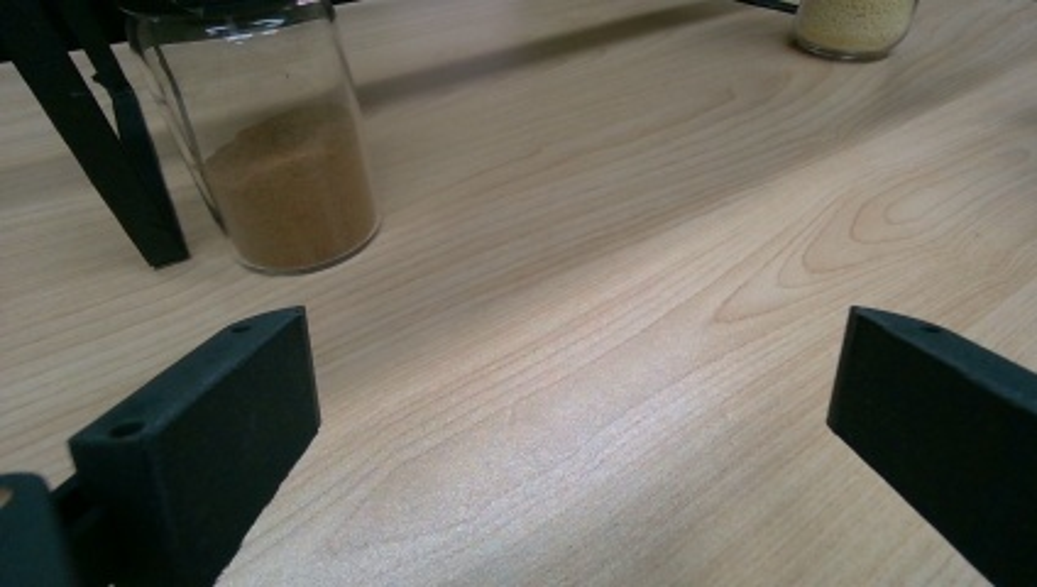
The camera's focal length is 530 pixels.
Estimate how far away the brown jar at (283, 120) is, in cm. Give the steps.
True size ≈ 4.6 cm
Endpoints: (181, 149), (355, 101)
Apparent size = √((355 − 181)² + (149 − 101)²) = 180 px
Distance from the camera = focal length × true size ÷ apparent size = 530 × 4.6 ÷ 180 = 13.5 cm
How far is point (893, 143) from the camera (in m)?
0.211
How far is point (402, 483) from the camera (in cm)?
10.5
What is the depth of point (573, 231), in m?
0.170
